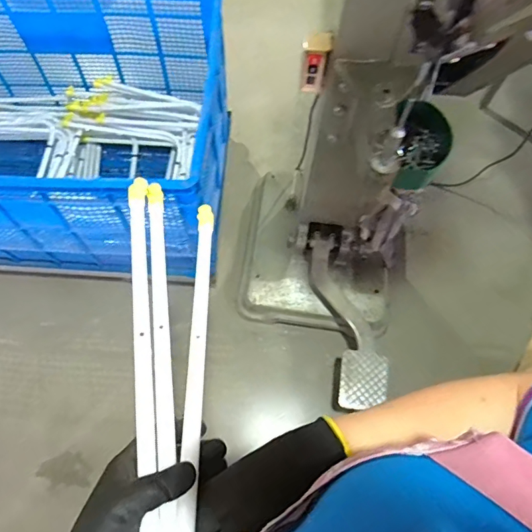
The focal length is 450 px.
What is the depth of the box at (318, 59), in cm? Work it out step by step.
Endpoints: (319, 32), (313, 93)
Real size ≈ 12.1 cm
Size in pixels = √((319 - 313)² + (93 - 32)²) = 61 px
Distance from the camera = focal length × real size / size in pixels = 450 × 12.1 / 61 = 89.3 cm
